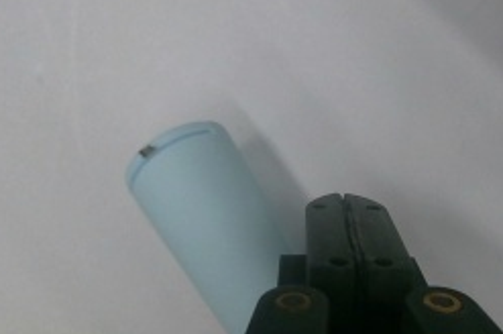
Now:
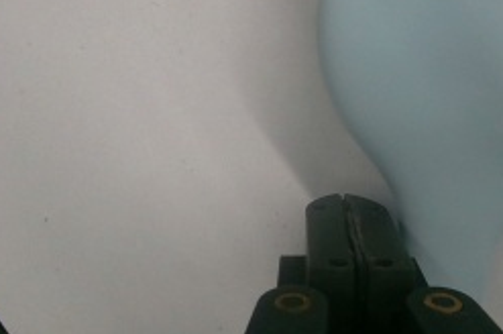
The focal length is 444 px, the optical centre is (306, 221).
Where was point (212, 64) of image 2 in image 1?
out of view
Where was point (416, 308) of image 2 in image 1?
on the gripper
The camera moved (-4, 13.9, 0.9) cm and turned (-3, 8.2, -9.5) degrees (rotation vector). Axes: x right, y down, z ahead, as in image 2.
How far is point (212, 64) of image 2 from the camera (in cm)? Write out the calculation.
Match in image 1: out of view, so can't triangulate
Depth by eye ~ 12.4 cm
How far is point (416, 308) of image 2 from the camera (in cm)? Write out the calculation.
Match in image 1: it moves with the camera, so can't triangulate
Depth by eye ~ 7.0 cm
